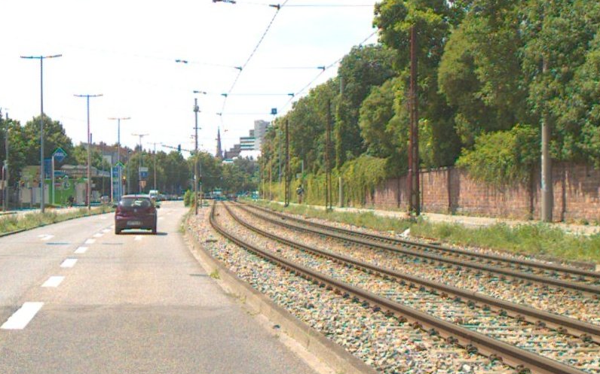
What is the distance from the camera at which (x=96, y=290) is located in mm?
20034

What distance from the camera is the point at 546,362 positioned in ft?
35.5

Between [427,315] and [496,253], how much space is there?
15.4 meters

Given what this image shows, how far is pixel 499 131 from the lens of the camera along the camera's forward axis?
57.7 m

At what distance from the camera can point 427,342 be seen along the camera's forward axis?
11.7 m

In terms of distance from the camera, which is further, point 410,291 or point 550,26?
point 550,26

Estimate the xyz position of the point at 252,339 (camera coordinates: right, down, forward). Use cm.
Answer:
(-53, 158, 1333)

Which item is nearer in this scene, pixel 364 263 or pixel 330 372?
pixel 330 372

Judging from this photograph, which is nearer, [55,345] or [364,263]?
[55,345]

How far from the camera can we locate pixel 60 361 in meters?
11.2

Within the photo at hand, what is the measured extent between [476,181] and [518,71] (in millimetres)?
10403

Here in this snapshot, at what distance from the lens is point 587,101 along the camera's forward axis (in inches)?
1588

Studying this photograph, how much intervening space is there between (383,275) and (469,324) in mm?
8260

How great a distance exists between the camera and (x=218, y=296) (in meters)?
19.0

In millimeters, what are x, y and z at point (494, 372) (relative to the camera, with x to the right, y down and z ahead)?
(1520, 1398, 9862)

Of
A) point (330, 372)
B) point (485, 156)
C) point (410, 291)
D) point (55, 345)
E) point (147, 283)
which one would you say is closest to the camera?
point (330, 372)

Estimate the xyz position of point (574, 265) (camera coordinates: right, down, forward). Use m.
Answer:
(5.29, 1.46, 24.49)

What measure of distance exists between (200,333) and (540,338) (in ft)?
12.6

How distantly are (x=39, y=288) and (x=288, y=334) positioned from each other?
754 cm

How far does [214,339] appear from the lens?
13336 millimetres

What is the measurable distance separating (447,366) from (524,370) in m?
0.73

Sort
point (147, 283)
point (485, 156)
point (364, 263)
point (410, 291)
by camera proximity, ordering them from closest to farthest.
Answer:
point (410, 291)
point (147, 283)
point (364, 263)
point (485, 156)

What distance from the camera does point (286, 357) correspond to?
1166 cm
